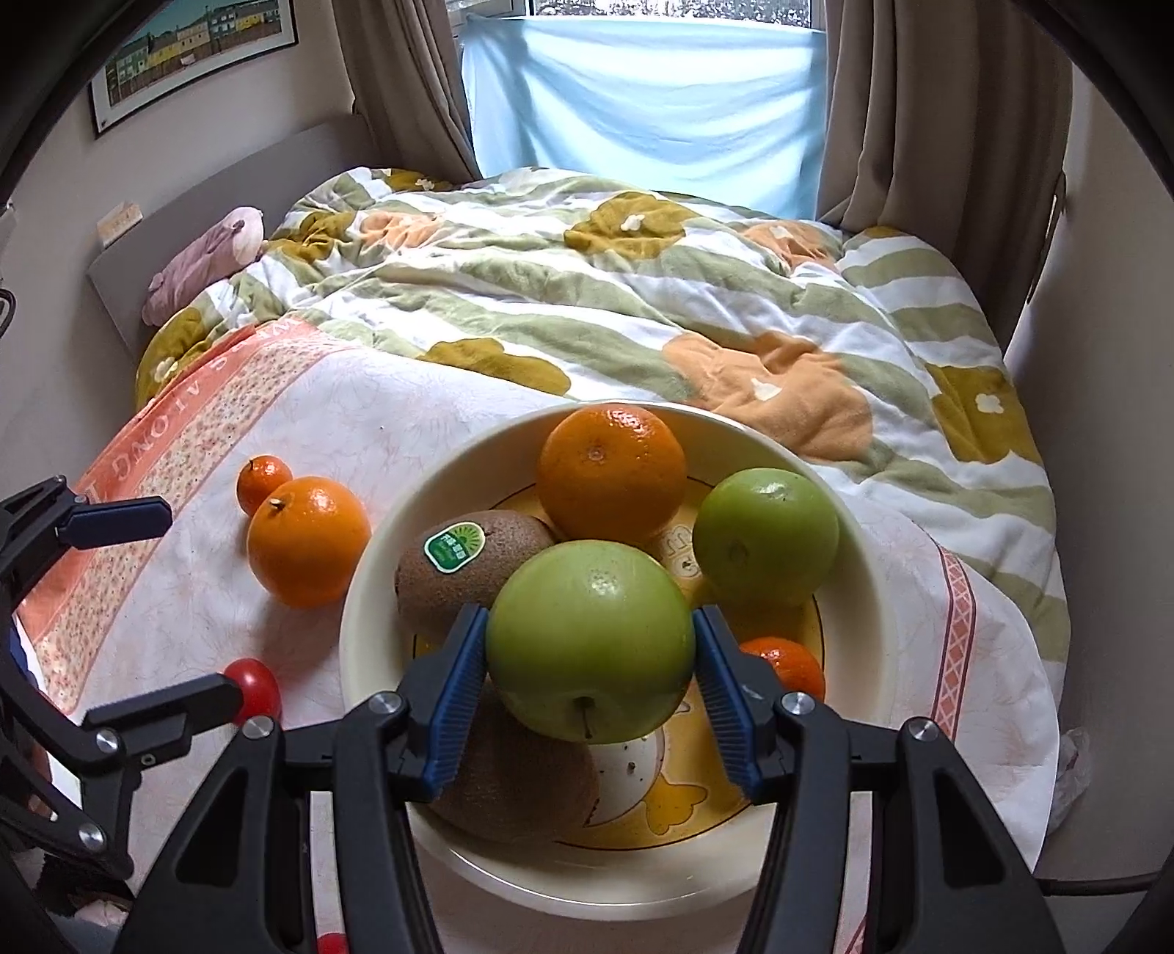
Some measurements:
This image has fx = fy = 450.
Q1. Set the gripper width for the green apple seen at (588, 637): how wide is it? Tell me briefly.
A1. 49 mm or so.

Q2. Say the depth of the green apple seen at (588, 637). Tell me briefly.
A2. About 93 mm.

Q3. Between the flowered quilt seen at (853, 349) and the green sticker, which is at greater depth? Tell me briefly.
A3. The flowered quilt is further away.

